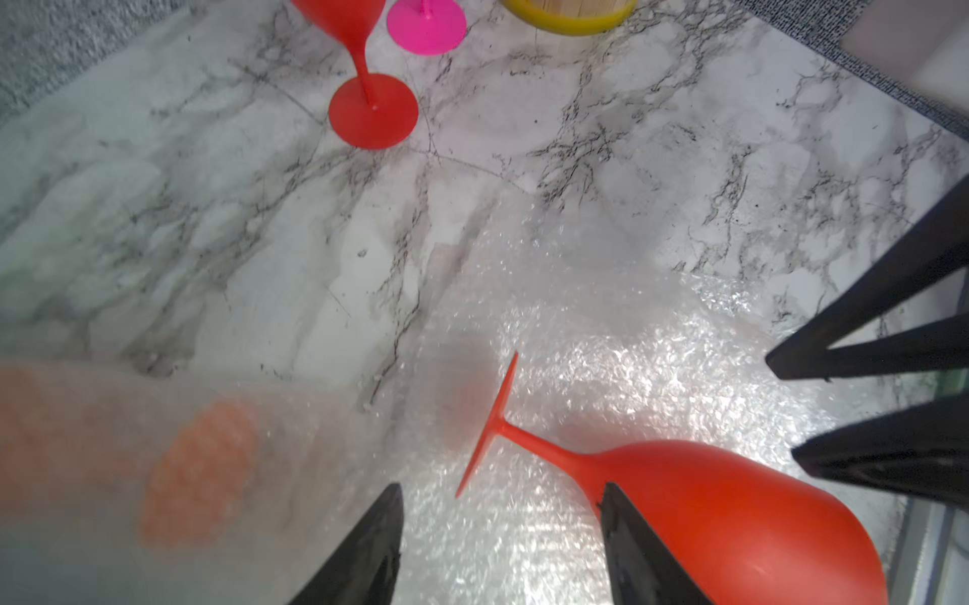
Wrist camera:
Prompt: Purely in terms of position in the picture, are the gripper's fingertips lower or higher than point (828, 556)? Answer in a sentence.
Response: In the picture, the gripper's fingertips appear higher than point (828, 556).

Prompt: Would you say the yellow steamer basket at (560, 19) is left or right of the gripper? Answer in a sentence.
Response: From the hand's current position, the yellow steamer basket at (560, 19) is to the right.

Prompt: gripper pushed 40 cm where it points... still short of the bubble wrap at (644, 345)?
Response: no

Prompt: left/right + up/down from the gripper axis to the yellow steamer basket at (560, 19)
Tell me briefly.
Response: Shift 6.0 cm to the right and 17.0 cm up.

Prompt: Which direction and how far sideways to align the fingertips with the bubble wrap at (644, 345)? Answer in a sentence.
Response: Lining my fingers up with the bubble wrap at (644, 345) takes a sideways move of 10.9 cm to the right.

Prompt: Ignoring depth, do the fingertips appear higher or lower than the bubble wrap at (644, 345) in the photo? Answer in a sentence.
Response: In the photo, the fingertips appear lower than the bubble wrap at (644, 345).

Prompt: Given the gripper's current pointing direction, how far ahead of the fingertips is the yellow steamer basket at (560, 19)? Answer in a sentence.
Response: The approach-axis offset between the TCP and the yellow steamer basket at (560, 19) is 32.7 cm.

